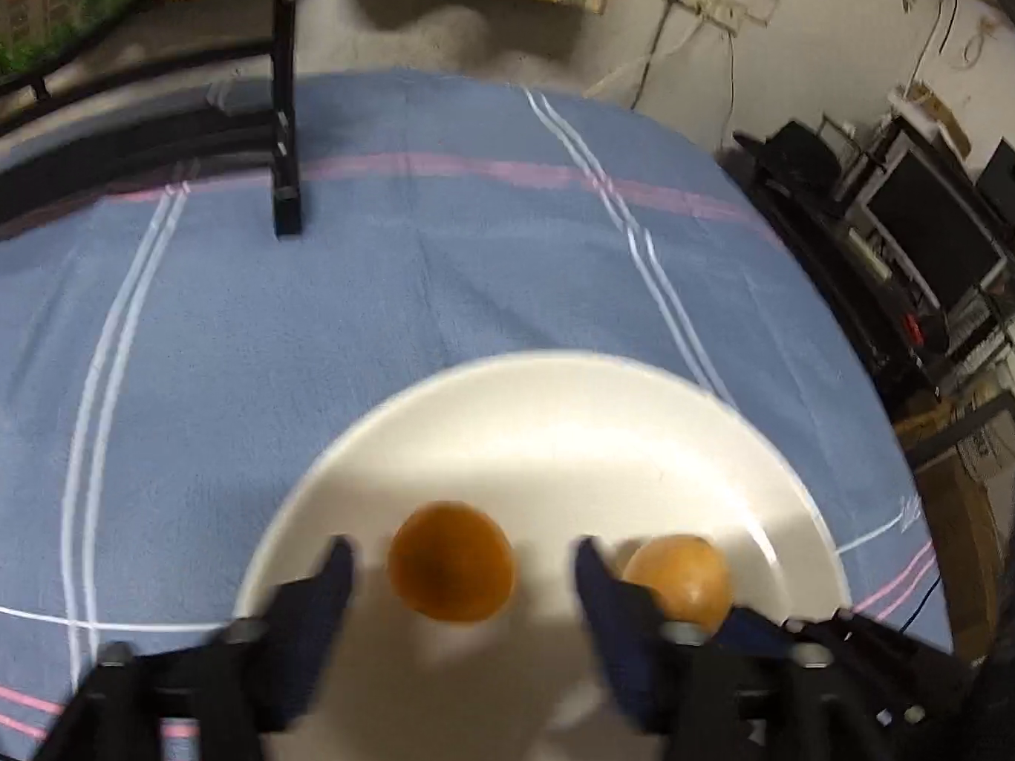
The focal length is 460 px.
<question>Is the breadth of the orange smaller than 2 centimeters? (yes/no)</question>
<answer>no</answer>
<question>Looking at this photo, what's the depth of the white plate in cm?</question>
<answer>17 centimeters</answer>
<question>Which sits further from the lens, the black stand or the orange?</question>
<answer>the black stand</answer>
